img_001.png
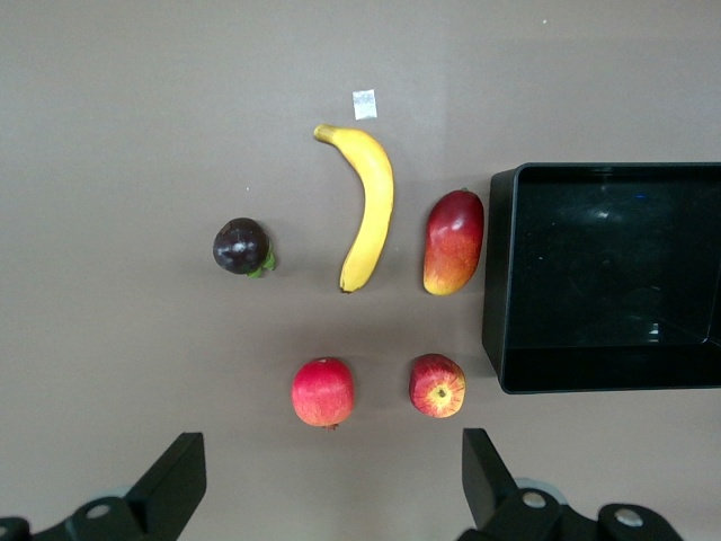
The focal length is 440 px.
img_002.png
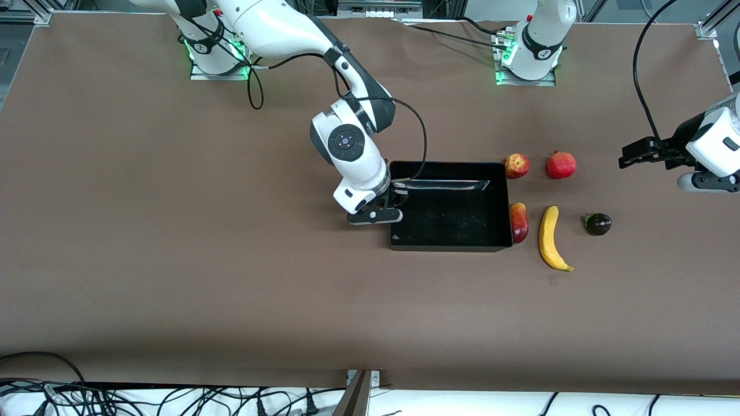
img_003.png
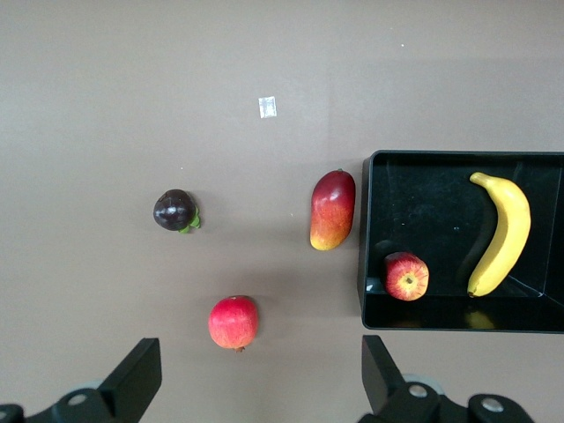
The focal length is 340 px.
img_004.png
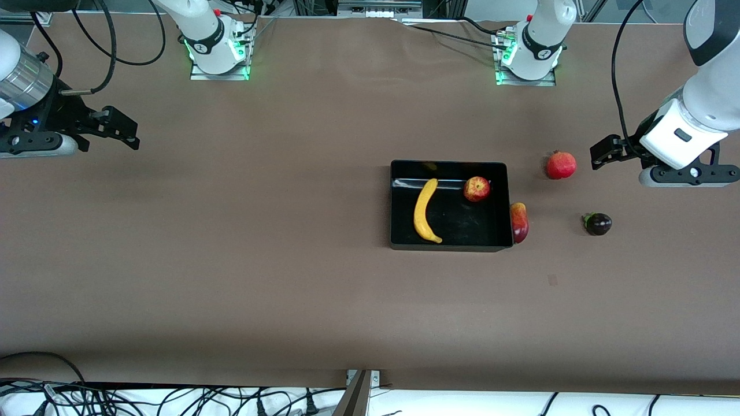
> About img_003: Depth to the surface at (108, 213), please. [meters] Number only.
0.552
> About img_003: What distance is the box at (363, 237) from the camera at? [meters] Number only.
0.491
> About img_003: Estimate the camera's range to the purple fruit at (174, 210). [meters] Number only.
0.494
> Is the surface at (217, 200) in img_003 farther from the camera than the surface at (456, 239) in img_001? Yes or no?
Yes
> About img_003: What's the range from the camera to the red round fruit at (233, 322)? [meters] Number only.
0.507
